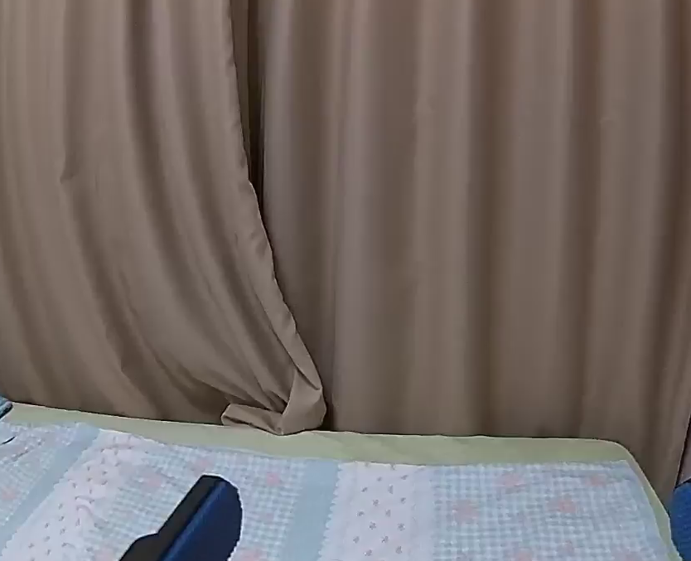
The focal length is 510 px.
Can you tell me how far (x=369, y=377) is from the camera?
1.068 metres

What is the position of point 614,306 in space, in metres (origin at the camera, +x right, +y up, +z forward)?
(0.548, -0.045, 0.942)

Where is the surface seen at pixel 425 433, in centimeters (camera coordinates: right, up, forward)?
(17.3, -34.1, 109.0)

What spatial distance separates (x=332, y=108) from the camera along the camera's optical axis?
0.969m

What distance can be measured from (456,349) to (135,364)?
2.556 ft

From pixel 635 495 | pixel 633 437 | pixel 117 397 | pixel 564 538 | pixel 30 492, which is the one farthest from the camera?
pixel 117 397

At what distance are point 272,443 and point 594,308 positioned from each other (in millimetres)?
738

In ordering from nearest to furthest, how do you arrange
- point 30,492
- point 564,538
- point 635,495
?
point 564,538 < point 635,495 < point 30,492

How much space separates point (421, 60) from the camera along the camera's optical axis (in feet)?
2.908

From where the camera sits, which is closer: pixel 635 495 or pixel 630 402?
pixel 635 495

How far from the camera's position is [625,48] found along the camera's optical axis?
0.785 meters

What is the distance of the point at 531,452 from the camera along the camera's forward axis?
927mm

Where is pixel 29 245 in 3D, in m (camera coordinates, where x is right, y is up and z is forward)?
(-0.833, 0.112, 1.142)

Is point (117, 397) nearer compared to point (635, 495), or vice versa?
point (635, 495)

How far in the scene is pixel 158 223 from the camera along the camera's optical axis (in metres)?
1.035

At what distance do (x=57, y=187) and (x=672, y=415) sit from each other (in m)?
1.469

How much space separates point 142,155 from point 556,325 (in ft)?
3.061

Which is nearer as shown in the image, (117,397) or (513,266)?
(513,266)

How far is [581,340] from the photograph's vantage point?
0.996m

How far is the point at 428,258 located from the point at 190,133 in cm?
54.2

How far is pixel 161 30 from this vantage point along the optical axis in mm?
914

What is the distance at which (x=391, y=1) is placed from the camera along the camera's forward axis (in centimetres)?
85.9

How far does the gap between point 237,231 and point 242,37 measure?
0.382 meters
